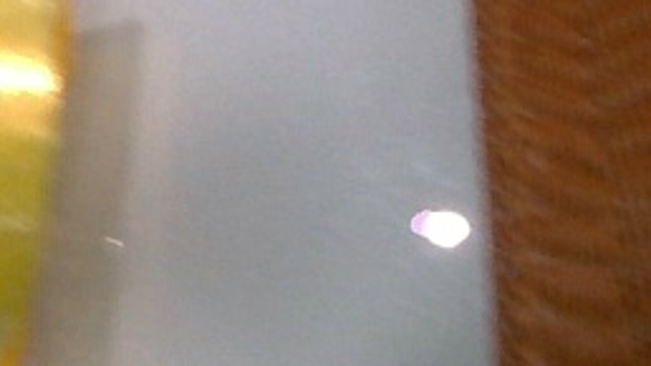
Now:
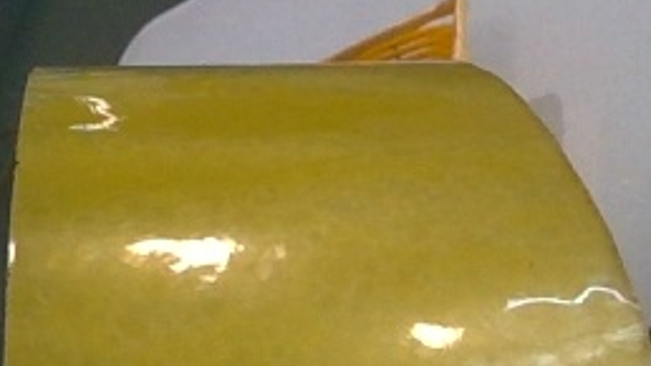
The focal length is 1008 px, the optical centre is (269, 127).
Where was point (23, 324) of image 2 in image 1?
moved
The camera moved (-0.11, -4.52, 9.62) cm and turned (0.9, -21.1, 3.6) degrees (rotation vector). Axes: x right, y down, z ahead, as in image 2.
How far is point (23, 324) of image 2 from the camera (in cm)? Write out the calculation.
Same point in image 1: it moved, so can't triangulate
Depth by eye ≈ 7.7 cm
